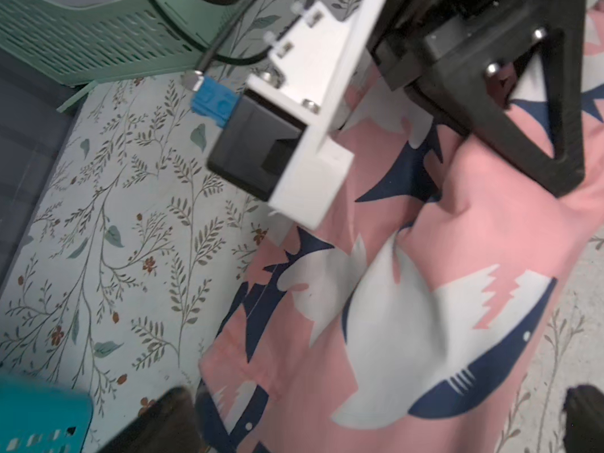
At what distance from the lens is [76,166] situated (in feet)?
1.549

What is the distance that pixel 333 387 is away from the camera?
0.181 metres

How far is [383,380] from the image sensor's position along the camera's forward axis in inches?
6.55

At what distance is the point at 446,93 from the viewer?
4.95 inches

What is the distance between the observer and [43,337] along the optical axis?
40.9 cm

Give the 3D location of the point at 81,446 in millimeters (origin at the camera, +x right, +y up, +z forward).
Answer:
(-158, -151, 340)

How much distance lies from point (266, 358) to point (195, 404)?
74mm

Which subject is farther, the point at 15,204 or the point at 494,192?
the point at 15,204

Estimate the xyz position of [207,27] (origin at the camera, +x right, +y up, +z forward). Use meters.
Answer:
(-0.088, 0.182, 0.380)

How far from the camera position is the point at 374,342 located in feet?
0.565

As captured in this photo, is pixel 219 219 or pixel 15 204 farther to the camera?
pixel 15 204

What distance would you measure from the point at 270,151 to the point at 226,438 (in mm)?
194

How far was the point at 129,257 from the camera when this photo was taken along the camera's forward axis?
1.264 feet

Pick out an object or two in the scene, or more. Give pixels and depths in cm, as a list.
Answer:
- shorts (427, 320): 15.4 cm

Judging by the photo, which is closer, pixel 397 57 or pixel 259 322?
pixel 397 57

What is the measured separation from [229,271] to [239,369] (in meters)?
0.076

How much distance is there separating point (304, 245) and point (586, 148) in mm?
172

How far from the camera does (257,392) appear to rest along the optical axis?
10.10 inches
